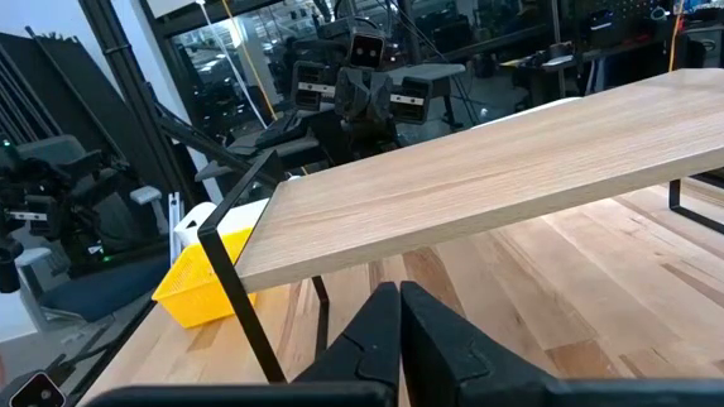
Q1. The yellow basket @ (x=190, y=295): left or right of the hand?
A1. left

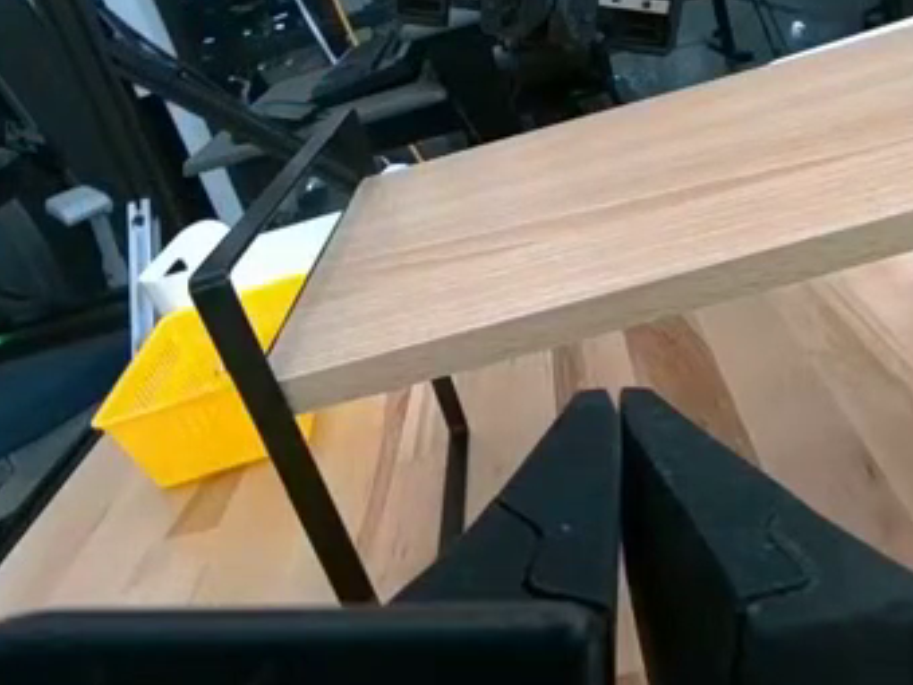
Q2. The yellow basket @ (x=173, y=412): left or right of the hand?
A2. left

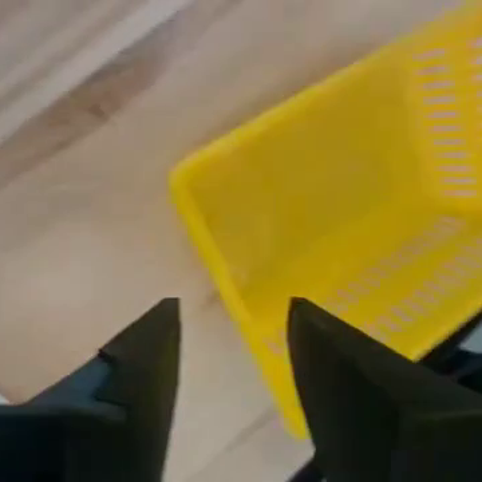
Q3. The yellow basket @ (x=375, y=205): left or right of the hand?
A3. right

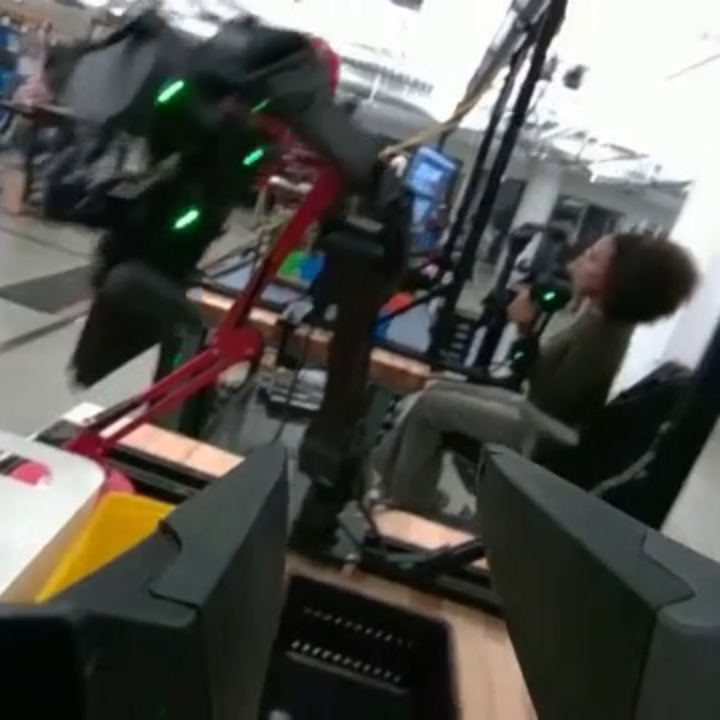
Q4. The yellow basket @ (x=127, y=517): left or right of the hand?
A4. left

